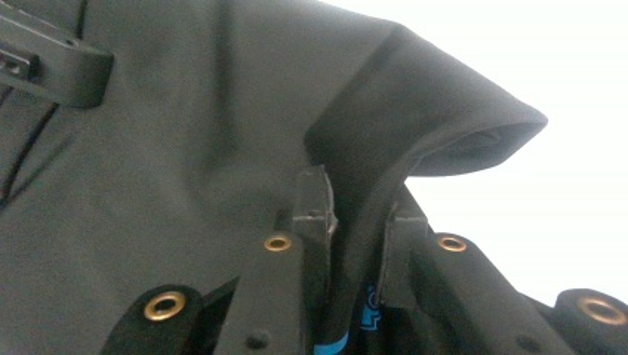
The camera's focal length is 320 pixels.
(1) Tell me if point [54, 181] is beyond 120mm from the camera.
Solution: yep
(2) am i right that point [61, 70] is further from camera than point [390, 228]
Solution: yep
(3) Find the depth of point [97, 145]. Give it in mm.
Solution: 161mm
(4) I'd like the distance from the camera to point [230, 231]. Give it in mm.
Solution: 114mm
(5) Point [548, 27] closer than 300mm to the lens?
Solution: yep
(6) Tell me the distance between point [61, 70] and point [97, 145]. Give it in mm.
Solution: 37mm
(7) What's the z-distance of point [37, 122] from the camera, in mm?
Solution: 168mm
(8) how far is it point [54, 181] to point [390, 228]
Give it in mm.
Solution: 177mm
